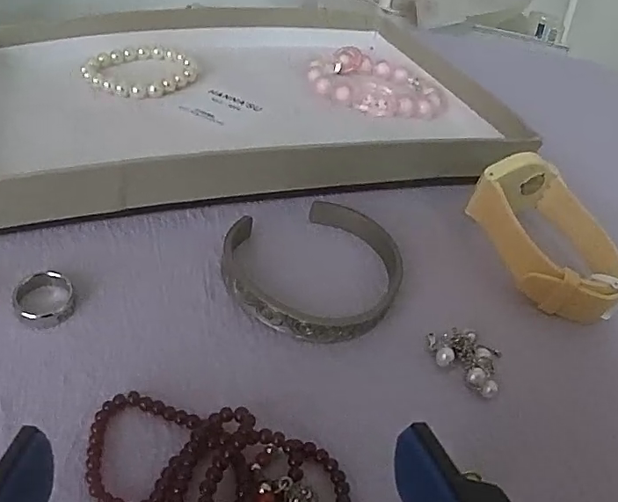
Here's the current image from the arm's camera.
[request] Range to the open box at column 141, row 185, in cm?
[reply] Roughly 19.7cm.
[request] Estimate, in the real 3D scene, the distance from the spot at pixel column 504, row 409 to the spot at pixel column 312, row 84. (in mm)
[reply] Roughly 225mm.
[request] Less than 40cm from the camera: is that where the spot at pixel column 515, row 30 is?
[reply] No.
